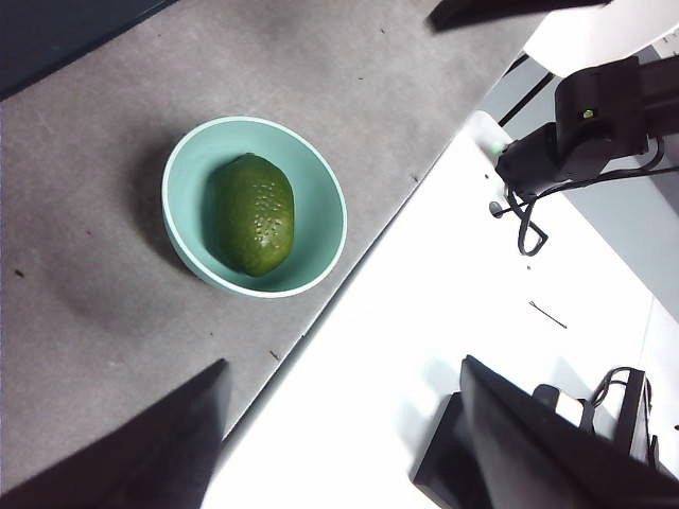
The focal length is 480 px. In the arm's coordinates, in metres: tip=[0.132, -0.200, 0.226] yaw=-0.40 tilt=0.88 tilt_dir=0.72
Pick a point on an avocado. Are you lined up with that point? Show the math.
Avocado: at (248, 215)
Where the gripper would land, going straight down: (190, 425)
Error right in the image ≈ 0.009 m
Error up in the image ≈ 0.119 m
Image right, in the arm's axes = (cos(yaw), sin(yaw)) = (cos(-0.40), sin(-0.40)) = (0.921, -0.389)
Image up, in the arm's axes = (-sin(yaw), cos(yaw)) = (0.389, 0.921)
Move = error right × image right + error up × image up = 0.009 × (0.921, -0.389) + 0.119 × (0.389, 0.921) = (0.055, 0.106) m
Goal = tip + move = (0.132, -0.200) + (0.055, 0.106) = (0.187, -0.094) m
Distance to move = √(0.055² + 0.106²) = 0.119 m
Lined up (within 0.02 m)? 0.119 ≥ 0.02, so no
